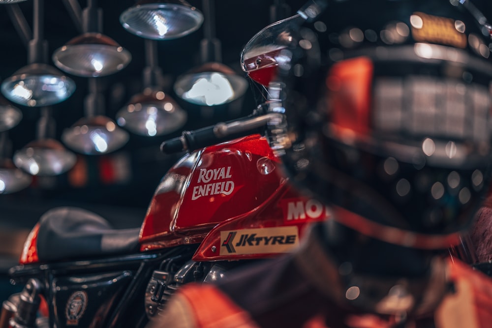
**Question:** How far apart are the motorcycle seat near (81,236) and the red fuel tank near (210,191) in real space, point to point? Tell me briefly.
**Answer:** 89 cm

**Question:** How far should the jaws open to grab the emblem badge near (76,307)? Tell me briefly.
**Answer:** 6 cm wide.

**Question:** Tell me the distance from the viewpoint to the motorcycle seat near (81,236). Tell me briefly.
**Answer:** Approximately 333 cm.

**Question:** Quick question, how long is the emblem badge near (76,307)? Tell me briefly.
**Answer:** Roughly 12 cm.

